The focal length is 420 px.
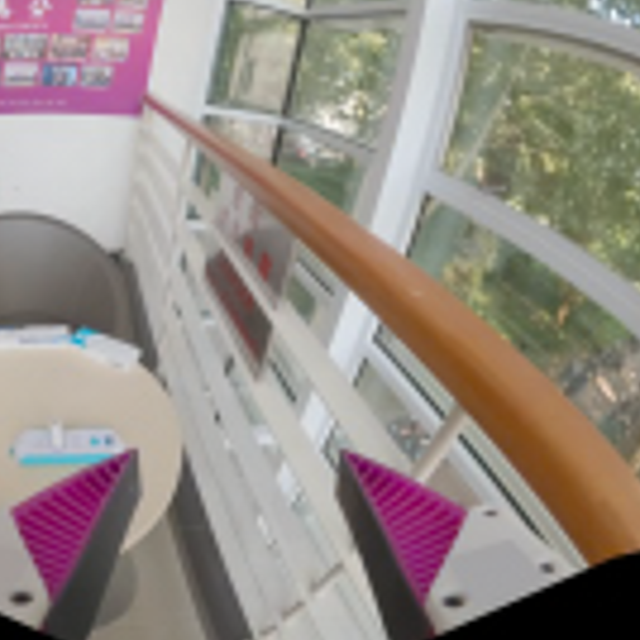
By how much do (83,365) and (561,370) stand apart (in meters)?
1.40

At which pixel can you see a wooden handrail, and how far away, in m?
(403, 293), 0.398 m

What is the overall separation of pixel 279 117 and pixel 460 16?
165.8 centimetres

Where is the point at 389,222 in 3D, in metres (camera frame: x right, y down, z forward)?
(0.302, -0.407, 1.722)

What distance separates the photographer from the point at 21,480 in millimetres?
506

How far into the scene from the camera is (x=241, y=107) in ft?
8.22

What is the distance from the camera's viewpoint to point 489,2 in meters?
1.12

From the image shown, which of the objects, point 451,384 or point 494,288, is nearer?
point 451,384

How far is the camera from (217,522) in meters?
1.00

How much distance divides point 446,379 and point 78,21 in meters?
2.53

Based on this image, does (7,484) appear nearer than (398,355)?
Yes

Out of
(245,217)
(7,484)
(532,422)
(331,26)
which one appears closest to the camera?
(532,422)

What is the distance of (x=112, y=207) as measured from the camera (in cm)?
234.9

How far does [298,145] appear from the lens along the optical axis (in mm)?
2564

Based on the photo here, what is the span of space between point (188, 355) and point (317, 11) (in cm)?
226.2

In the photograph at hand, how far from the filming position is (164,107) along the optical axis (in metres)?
1.47

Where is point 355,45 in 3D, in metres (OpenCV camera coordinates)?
(0.272, -1.535, 1.997)

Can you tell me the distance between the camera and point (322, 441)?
242.3 cm

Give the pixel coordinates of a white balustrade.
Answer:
(226, 365)
